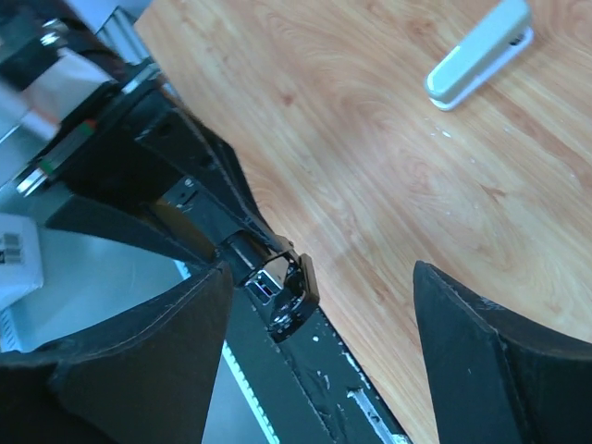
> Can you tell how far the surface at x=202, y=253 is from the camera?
about 227 millimetres
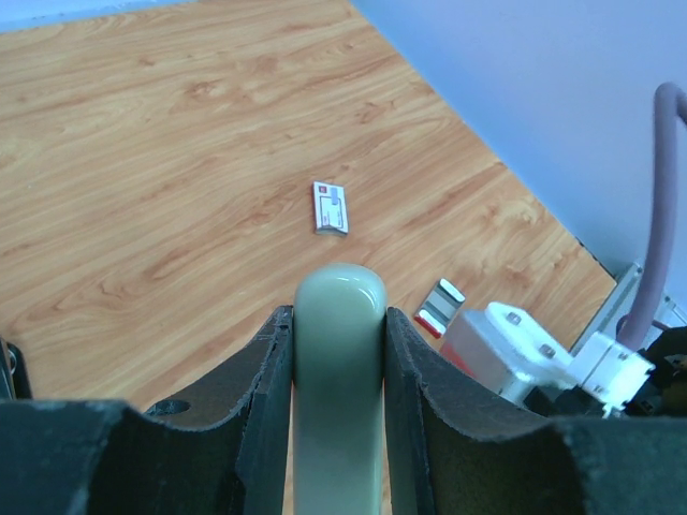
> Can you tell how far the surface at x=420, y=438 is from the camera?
about 74 millimetres
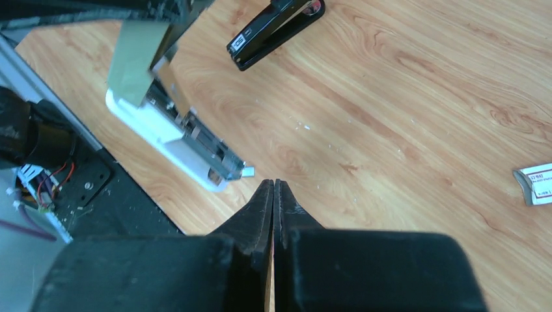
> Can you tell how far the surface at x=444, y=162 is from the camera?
about 322 millimetres
